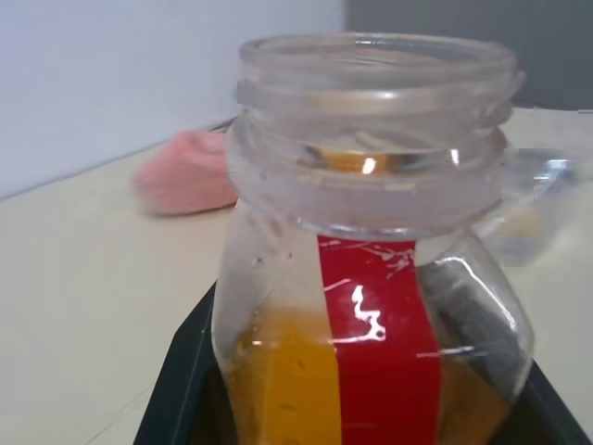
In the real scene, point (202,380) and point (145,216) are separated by 0.332 meters, point to point.
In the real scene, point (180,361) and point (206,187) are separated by 0.272 meters, point to point.
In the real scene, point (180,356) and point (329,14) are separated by 0.830 meters, point to point.
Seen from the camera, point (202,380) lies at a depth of 0.061 meters.
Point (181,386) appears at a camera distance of 0.060 meters.
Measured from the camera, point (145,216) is 0.363 meters away.
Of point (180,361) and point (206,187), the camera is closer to point (180,361).
